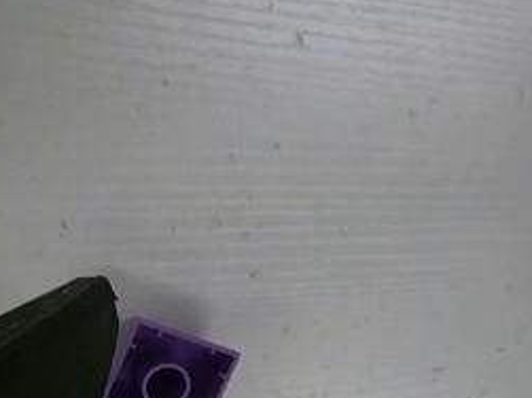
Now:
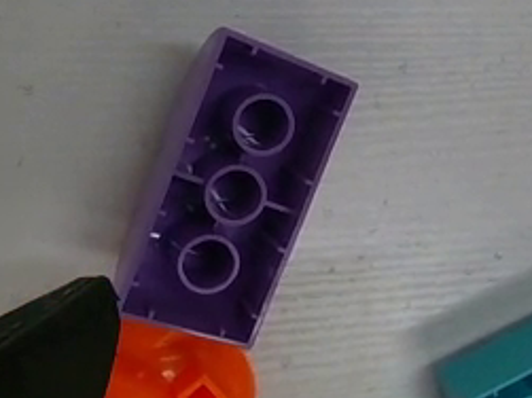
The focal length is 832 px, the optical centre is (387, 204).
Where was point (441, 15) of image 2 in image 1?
[316, 288]
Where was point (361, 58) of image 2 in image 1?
[252, 323]
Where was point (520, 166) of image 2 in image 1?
out of view
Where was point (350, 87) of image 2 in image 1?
[233, 356]
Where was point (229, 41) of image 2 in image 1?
[141, 327]
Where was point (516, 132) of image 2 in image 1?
[379, 374]
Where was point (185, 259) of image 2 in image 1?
out of view
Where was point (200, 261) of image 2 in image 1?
out of view
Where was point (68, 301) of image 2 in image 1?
on the gripper
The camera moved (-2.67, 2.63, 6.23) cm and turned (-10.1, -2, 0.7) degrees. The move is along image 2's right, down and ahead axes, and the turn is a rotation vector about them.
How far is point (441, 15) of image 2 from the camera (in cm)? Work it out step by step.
In image 1: (316, 288)
Lens distortion: small
Without the rotation = (316, 288) rotated by (10.1, 2, -0.7) degrees = (346, 142)
Disparity in y = 142 − 15 = 127 px
Pixels from centre = 142 − 204 = -62 px
Depth = (focal length × move down − pixels from centre × move ahead) ÷ disparity = (832 × 2.63 − (-62) × 6.23) ÷ 127 = (2188.16 − (-386.26)) ÷ 127 = 2574.42 ÷ 127 = 20.3 cm
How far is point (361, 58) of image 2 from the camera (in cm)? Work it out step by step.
In image 1: (252, 323)
Lens distortion: small
Without the rotation = (252, 323) rotated by (10.1, 2, -0.7) degrees = (283, 177)
Disparity in y = 177 − 58 = 119 px
Pixels from centre = 177 − 204 = -27 px
Depth = (focal length × move down − pixels from centre × move ahead) ÷ disparity = (832 × 2.63 − (-27) × 6.23) ÷ 119 = (2188.16 − (-168.21)) ÷ 119 = 2356.37 ÷ 119 = 19.8 cm
